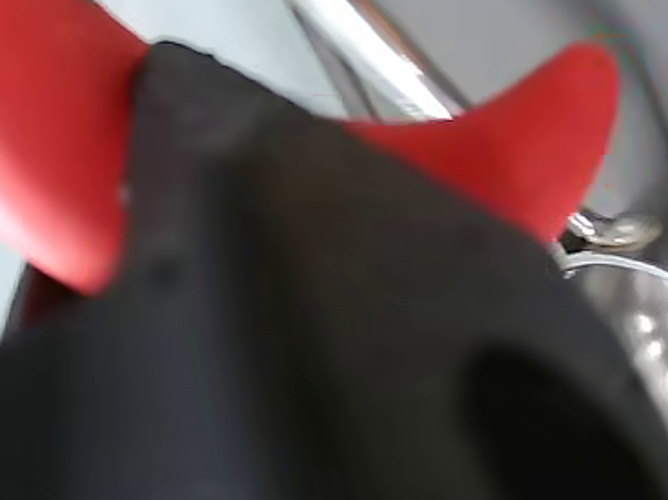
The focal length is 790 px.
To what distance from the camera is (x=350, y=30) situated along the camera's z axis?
1.022 feet

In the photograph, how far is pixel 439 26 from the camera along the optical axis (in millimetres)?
439

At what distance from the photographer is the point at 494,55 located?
0.417m

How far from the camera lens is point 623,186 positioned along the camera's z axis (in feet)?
1.278

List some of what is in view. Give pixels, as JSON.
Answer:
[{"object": "chilli", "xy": [19, 102]}]

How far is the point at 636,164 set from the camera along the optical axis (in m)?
0.372

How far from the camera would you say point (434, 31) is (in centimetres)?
44.8

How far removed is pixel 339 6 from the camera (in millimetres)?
308

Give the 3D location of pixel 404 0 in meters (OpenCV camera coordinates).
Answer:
(0.045, -0.147, 0.450)

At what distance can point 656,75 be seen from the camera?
32.8 centimetres
